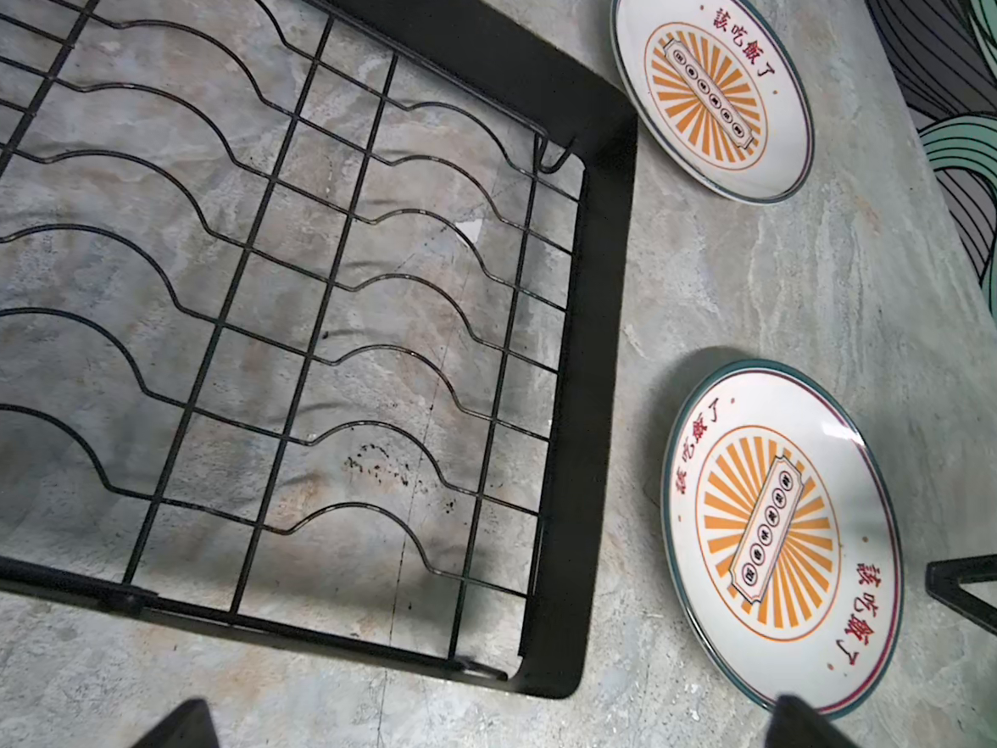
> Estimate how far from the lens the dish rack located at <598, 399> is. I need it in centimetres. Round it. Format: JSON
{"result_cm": 25}
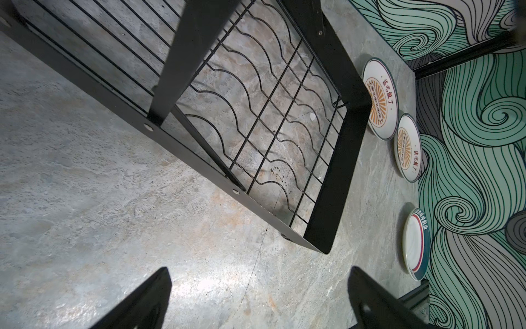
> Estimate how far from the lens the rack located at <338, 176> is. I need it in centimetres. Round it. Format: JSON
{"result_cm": 30}
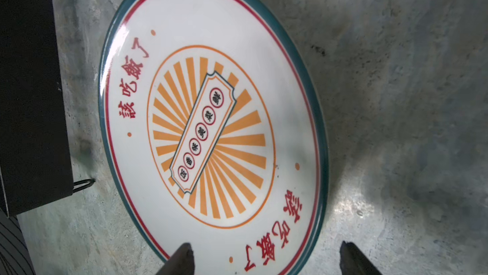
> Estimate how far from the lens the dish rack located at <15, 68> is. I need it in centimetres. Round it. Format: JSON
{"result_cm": 19}
